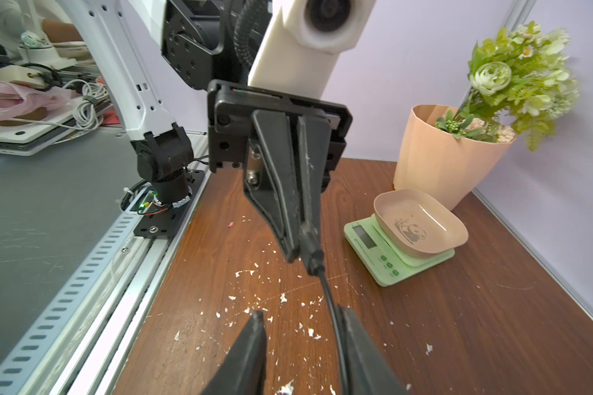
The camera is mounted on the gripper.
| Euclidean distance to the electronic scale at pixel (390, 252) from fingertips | 35.4 cm. |
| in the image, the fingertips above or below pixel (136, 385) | Above. |
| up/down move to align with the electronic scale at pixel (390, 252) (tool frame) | Down: 17.4 cm. |
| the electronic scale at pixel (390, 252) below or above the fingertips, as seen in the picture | Above. |
